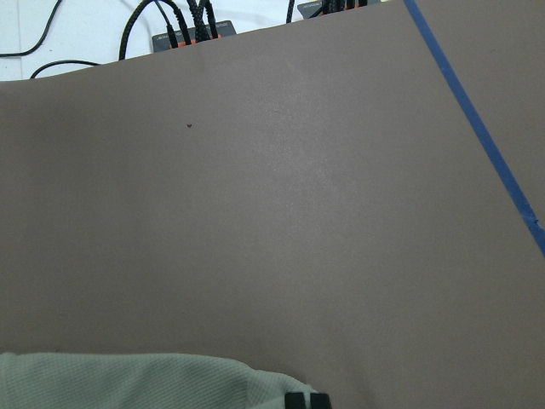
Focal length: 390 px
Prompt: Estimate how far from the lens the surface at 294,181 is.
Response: 287 mm

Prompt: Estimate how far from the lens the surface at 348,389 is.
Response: 234 mm

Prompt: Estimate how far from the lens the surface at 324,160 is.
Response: 294 mm

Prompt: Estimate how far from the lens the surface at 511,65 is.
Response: 330 mm

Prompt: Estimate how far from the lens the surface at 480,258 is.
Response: 266 mm

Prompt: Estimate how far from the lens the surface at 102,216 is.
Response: 276 mm

